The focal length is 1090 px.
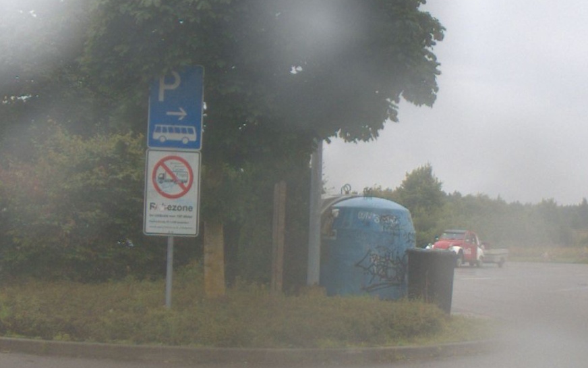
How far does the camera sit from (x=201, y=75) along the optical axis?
39.3 ft

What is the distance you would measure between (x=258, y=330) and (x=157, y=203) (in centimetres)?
182

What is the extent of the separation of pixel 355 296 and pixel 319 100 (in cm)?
262

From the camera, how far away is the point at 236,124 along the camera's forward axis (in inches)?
477

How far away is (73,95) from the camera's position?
70.2ft

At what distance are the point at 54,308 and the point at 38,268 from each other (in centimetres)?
369

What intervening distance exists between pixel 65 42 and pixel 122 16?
10.5m

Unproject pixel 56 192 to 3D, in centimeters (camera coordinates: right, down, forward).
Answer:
(-344, 12, 1575)

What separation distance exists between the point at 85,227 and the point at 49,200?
2.37 ft

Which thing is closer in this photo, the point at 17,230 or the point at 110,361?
the point at 110,361

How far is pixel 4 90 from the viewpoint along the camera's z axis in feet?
71.4

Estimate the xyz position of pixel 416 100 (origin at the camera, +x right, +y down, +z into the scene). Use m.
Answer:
(1.39, -0.90, 12.39)

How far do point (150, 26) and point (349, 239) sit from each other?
19.9 feet

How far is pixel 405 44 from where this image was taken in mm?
11503

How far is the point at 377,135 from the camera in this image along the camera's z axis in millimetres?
13233

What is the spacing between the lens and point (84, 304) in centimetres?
1217

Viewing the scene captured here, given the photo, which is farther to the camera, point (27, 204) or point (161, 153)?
point (27, 204)

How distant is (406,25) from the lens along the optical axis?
11.4 meters

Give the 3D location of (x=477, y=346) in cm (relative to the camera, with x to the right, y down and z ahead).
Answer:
(203, 171, 1201)

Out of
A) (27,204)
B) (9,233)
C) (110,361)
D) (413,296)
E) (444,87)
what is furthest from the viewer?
(27,204)

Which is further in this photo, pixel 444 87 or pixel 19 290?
pixel 19 290

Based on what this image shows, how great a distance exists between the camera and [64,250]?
15.8m

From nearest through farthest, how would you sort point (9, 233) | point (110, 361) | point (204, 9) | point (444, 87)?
1. point (110, 361)
2. point (204, 9)
3. point (444, 87)
4. point (9, 233)
